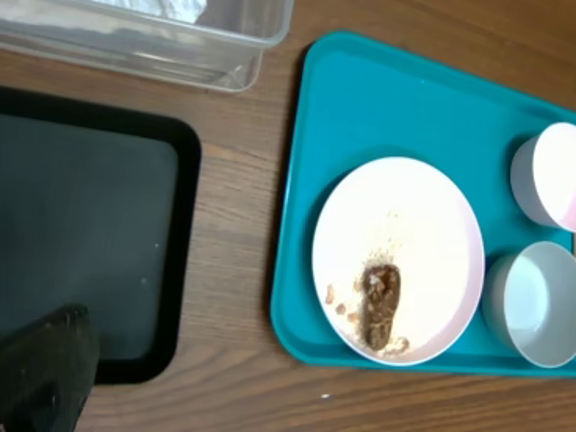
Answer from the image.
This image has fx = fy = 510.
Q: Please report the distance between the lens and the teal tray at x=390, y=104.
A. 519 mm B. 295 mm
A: A
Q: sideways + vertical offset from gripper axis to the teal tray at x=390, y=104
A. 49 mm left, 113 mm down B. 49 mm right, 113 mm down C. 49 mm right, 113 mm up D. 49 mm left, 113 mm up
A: B
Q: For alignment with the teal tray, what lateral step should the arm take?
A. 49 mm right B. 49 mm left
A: A
